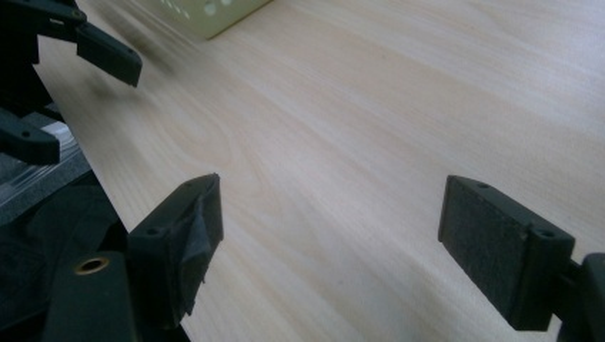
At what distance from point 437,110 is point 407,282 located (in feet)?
0.311

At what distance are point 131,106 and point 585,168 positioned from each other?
0.864ft

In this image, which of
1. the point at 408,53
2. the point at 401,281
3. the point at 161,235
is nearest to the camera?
the point at 161,235

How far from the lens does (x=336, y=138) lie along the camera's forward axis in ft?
0.559

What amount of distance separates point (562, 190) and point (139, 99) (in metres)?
0.254

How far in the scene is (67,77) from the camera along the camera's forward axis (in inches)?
10.03

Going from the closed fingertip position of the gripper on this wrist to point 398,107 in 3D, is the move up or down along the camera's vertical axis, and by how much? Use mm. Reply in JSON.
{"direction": "up", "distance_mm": 42}

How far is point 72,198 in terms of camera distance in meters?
0.292

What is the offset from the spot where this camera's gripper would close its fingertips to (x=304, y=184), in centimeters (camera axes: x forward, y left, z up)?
(4.6, 0.7, 0.0)

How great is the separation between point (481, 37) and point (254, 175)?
0.539 ft

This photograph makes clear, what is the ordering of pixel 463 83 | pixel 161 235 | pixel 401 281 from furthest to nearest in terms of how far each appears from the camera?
pixel 463 83
pixel 401 281
pixel 161 235

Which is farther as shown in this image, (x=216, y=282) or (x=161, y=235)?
(x=216, y=282)

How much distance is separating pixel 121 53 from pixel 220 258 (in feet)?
0.475

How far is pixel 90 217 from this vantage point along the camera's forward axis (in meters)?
0.272

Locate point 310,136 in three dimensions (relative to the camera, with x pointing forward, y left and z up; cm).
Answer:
(17.5, -0.5, 2.0)

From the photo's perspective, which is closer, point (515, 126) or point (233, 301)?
point (233, 301)

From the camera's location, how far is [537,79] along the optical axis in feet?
0.550

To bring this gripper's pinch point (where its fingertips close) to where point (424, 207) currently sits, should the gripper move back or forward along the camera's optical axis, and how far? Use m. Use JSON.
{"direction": "forward", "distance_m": 0.028}

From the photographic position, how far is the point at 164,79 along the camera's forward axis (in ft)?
0.750

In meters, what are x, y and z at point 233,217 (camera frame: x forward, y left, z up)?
(0.156, 0.034, -0.023)

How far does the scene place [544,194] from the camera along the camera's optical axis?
0.134 metres

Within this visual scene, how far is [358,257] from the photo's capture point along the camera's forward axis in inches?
5.28

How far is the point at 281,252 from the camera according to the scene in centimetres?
14.1

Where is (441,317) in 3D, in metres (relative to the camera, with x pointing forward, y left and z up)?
(0.116, -0.053, -0.055)

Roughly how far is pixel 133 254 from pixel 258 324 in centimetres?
8.1

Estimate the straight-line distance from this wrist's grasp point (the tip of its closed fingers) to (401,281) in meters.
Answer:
0.051
